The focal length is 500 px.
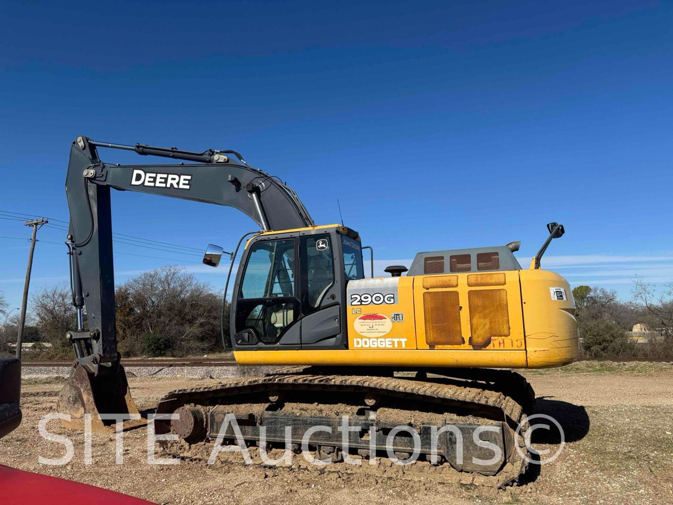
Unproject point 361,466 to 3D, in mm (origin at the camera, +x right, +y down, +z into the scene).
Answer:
(309, 2602, 6020)

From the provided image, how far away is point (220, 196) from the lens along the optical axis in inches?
317

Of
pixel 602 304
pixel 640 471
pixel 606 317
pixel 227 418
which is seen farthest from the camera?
pixel 602 304

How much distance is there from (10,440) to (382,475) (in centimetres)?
597

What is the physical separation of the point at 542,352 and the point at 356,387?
2.22 meters

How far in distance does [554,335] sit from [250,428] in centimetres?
406

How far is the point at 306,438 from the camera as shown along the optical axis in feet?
20.9

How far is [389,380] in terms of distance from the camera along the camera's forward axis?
613cm

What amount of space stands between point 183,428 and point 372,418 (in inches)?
102

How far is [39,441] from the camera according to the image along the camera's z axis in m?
7.68

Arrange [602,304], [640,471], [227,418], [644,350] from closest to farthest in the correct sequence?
1. [640,471]
2. [227,418]
3. [644,350]
4. [602,304]

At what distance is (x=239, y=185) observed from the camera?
7855 mm

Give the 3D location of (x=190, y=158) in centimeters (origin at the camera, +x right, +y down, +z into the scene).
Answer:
(-251, -161, 850)

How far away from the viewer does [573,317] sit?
606cm

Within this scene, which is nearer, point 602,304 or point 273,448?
point 273,448

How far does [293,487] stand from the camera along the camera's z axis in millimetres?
5605

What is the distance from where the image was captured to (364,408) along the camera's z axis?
629 centimetres

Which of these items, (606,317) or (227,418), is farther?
(606,317)

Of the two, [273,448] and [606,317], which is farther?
[606,317]

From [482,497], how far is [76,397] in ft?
21.7

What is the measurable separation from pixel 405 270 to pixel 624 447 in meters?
3.78

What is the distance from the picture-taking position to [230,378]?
14352mm

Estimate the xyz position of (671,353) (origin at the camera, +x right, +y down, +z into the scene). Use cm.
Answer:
(1217, 368, 1803)
